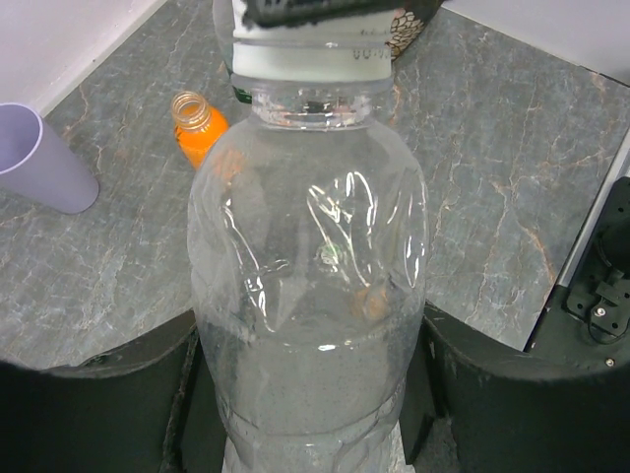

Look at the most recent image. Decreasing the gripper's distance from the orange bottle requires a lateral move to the left.
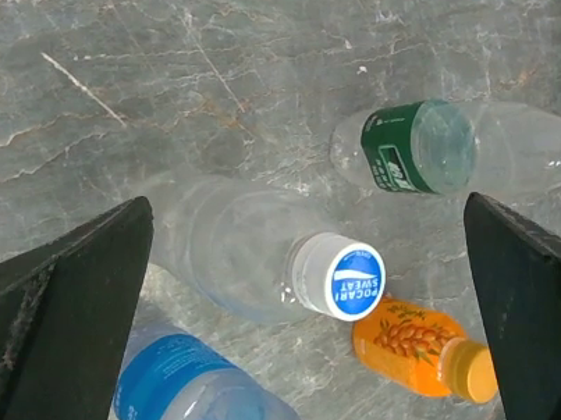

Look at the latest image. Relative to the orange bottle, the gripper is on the left.
